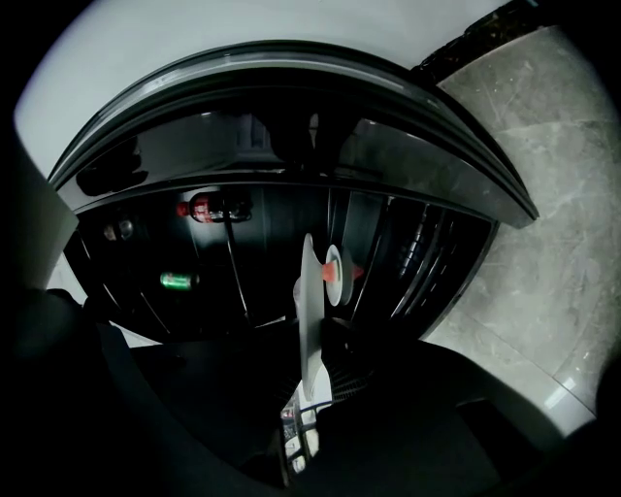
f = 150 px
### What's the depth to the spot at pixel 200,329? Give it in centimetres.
26.2 cm

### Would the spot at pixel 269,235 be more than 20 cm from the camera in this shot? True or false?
true

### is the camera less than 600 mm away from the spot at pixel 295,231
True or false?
true

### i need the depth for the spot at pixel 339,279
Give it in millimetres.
314 mm

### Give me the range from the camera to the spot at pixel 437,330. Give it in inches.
11.3 in

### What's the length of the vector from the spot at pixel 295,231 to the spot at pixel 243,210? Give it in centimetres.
19.2 cm

